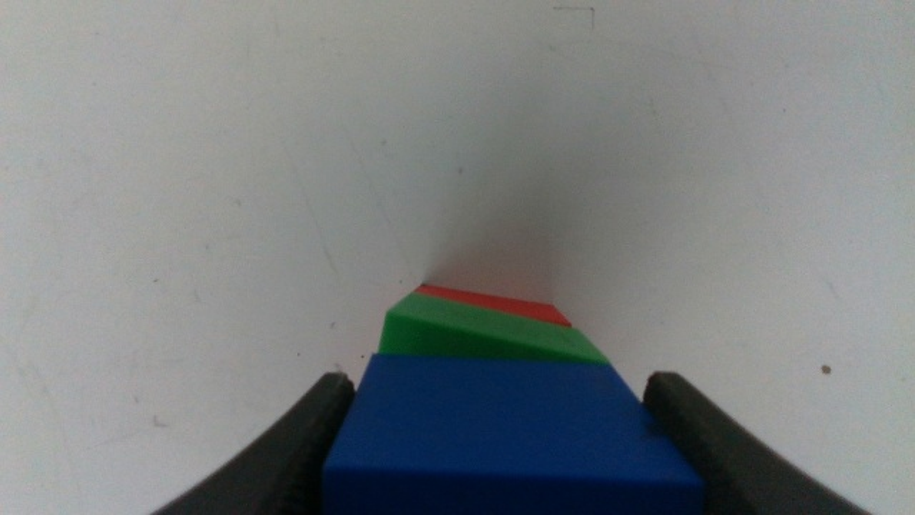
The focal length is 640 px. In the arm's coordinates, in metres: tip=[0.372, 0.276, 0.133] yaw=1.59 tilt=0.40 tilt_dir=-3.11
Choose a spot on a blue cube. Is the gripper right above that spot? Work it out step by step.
Blue cube: pixel (511, 438)
Going straight down, the gripper lands at: (488, 435)
Error right in the picture ≈ 0.003 m
Error up in the picture ≈ 0.003 m
Picture right, in the arm's axes = (cos(yaw), sin(yaw)) = (cos(1.59), sin(1.59)) = (-0.019, 1.000)
Picture up, in the arm's axes = (-sin(yaw), cos(yaw)) = (-1.000, -0.019)
Move = error right · picture right + error up · picture up = 0.003 · (-0.019, 1.000) + 0.003 · (-1.000, -0.019) = (-0.003, 0.003) m
Target = tip + move = (0.372, 0.276) + (-0.003, 0.003) = (0.369, 0.279) m
Length of the move = √((-0.003)² + 0.003²) = 0.004 m
Lined up (within 0.02 m)? 0.004 < 0.02, so yes
